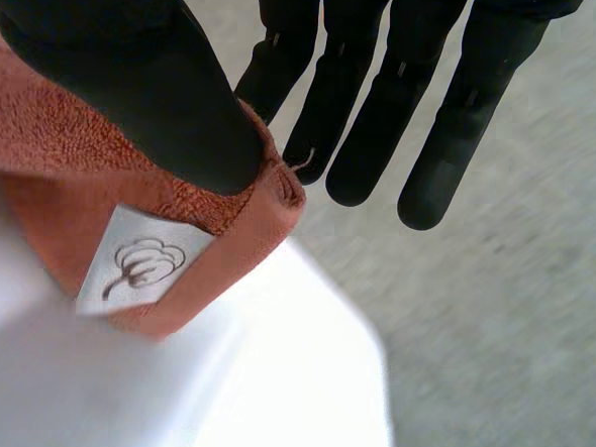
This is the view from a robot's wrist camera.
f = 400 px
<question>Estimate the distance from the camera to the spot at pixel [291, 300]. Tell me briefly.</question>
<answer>0.439 m.</answer>
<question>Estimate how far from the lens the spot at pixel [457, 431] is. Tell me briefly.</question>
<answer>Roughly 0.615 m.</answer>
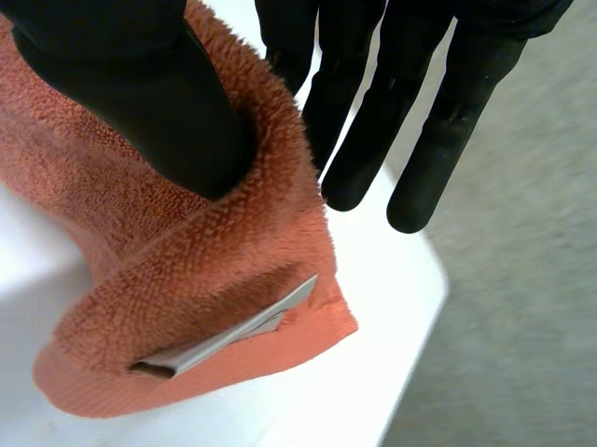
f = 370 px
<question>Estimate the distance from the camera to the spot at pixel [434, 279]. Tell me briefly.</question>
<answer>0.695 m.</answer>
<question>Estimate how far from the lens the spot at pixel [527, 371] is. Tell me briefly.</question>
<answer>Roughly 0.722 m.</answer>
